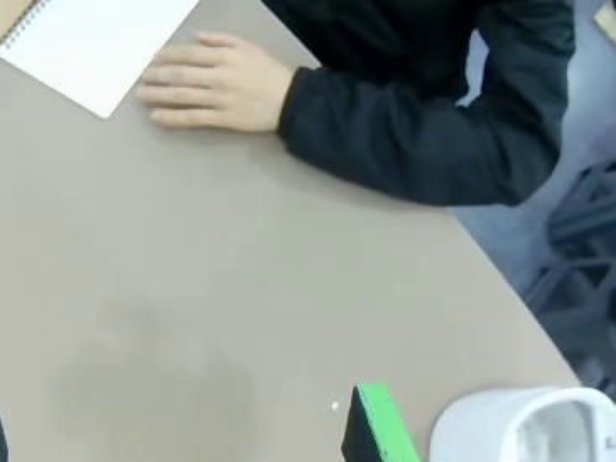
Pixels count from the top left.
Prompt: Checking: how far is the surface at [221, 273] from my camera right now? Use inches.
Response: 21.6 inches.

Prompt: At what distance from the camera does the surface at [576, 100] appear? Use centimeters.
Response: 185.0 centimeters.

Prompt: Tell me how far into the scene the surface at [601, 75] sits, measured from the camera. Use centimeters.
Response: 190.6 centimeters.

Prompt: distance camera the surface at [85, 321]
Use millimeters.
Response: 510 millimeters.

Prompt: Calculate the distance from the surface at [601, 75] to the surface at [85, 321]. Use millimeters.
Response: 1950 millimeters.

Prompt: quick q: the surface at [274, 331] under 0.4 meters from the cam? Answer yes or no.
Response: No.

